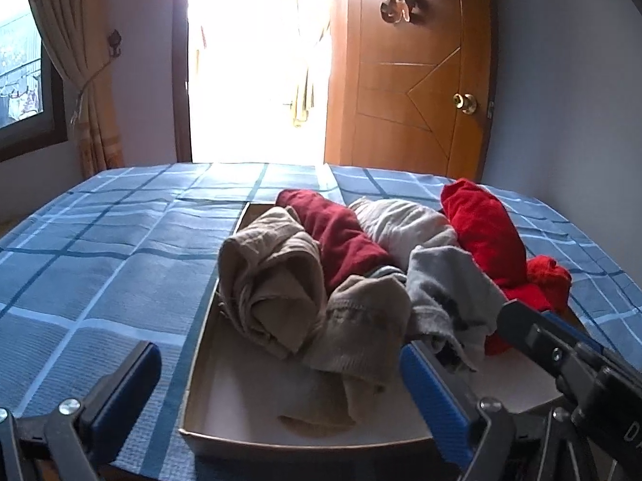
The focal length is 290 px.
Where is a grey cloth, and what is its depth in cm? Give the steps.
Position in the image: (273, 295)
Edges: (238, 231), (309, 334)
Span in pixels = sqrt((309 - 238)**2 + (334 - 231)**2) = 125 px
Actual span ~ 7.0 cm
Depth = focal length * actual span / span in pixels = 290 * 7.0 / 125 = 16.2 cm
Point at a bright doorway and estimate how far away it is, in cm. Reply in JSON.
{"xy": [252, 86], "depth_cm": 215.8}
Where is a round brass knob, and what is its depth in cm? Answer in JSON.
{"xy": [467, 103], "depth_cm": 63.7}
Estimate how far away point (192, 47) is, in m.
1.031
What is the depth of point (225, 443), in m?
0.101
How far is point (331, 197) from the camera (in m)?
0.417
